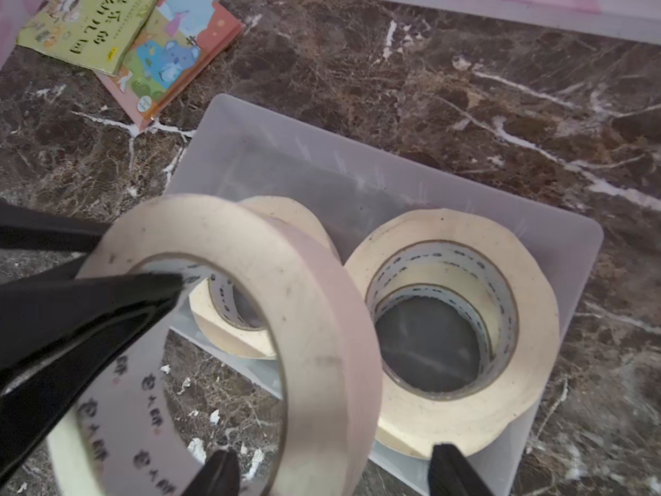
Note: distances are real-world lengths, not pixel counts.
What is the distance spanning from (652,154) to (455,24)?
0.624 ft

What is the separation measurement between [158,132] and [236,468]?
0.377 metres

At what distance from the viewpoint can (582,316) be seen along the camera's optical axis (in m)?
0.250

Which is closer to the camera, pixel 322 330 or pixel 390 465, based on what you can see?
pixel 322 330

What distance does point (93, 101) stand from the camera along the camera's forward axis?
16.77 inches

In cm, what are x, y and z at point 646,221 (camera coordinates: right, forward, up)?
(22.3, 25.9, 1.7)

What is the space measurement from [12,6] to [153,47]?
0.248 metres

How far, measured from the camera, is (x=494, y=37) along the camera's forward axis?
330 mm

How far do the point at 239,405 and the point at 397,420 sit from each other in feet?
0.491

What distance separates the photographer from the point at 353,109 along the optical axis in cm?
34.2

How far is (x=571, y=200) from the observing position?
0.900 feet

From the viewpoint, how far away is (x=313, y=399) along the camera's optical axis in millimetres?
90

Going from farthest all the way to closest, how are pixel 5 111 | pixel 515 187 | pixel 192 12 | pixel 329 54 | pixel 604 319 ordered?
pixel 5 111 > pixel 192 12 > pixel 329 54 > pixel 515 187 > pixel 604 319

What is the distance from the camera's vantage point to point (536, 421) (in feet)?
0.780

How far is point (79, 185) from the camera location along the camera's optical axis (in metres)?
0.392

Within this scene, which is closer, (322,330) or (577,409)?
(322,330)

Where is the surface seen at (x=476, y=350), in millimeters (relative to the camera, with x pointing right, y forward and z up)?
(104, 256, -69)

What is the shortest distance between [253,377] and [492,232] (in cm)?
20.0

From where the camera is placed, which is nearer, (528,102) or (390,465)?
(390,465)

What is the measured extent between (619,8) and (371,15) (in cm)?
21.2

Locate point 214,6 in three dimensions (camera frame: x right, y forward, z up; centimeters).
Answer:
(-12.9, 41.0, 24.8)

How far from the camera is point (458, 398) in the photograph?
0.602ft

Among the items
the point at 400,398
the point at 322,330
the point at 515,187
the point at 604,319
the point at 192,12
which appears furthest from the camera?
the point at 192,12
